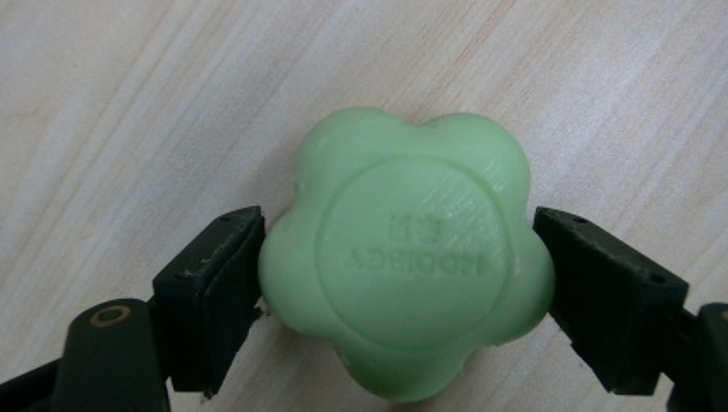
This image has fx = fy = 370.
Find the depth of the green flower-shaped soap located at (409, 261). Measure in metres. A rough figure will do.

0.07 metres

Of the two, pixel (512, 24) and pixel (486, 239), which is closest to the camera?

Pixel (486, 239)

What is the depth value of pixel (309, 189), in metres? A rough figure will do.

0.07 metres

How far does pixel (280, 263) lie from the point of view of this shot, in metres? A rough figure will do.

0.07 metres

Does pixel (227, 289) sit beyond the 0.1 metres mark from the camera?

No

